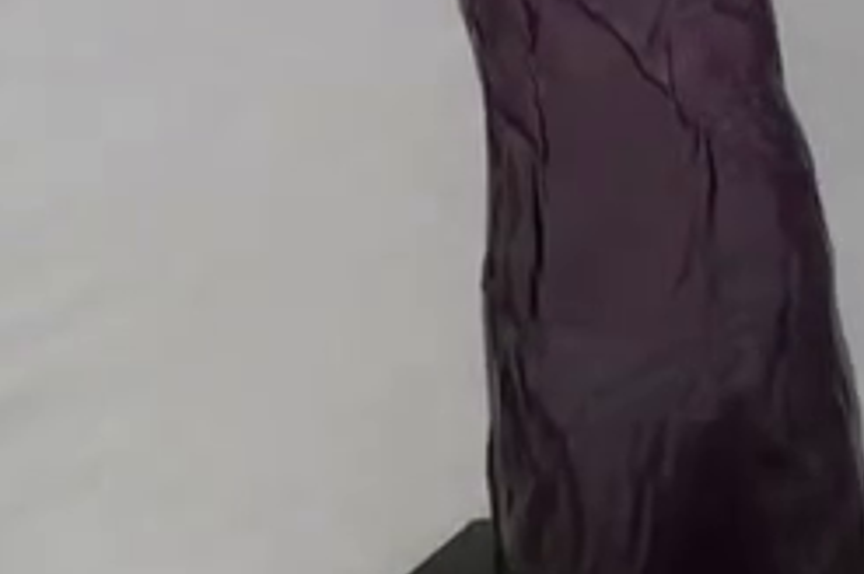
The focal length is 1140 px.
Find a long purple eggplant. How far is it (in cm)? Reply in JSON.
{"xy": [662, 344], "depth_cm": 8.3}
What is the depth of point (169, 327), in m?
0.15
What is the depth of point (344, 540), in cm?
14.0
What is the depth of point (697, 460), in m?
0.08
